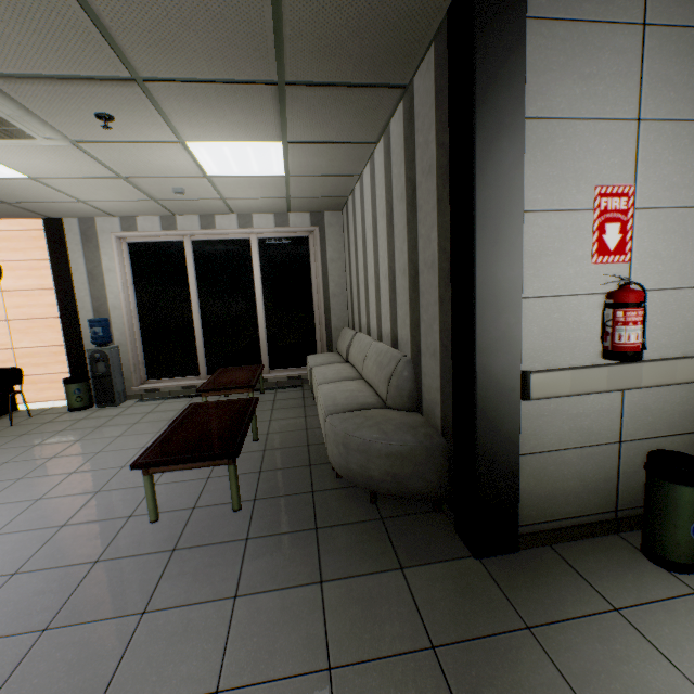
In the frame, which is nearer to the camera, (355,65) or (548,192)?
(548,192)

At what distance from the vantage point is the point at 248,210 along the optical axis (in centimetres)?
618

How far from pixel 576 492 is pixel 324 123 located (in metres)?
3.61

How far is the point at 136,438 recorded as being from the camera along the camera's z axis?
4.56m

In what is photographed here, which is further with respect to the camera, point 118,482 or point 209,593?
point 118,482

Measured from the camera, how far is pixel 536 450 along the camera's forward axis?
2.19 metres

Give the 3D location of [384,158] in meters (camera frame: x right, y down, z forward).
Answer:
(0.39, -1.94, 3.58)

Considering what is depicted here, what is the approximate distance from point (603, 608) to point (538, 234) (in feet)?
6.68

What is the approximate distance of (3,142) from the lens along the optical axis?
3.12 m

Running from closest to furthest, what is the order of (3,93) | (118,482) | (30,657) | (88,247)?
1. (30,657)
2. (3,93)
3. (118,482)
4. (88,247)

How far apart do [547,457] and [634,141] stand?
1.94 metres

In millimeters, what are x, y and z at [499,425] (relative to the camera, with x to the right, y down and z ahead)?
(918, 474, 2092)

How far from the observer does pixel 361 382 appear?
432 centimetres

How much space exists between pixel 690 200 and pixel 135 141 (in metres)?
4.50

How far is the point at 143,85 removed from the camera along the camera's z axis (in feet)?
8.34

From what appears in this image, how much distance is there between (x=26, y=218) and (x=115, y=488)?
5366 millimetres

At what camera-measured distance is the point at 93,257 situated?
20.1 ft

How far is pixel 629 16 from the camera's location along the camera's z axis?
6.24ft

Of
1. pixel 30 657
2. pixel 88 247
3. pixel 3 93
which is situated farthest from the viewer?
pixel 88 247

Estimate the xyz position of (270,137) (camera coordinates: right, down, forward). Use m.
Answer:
(-0.76, -2.08, 3.44)

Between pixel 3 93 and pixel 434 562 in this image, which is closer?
pixel 434 562

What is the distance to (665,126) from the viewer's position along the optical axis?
2.02 meters

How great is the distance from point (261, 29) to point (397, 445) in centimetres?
283
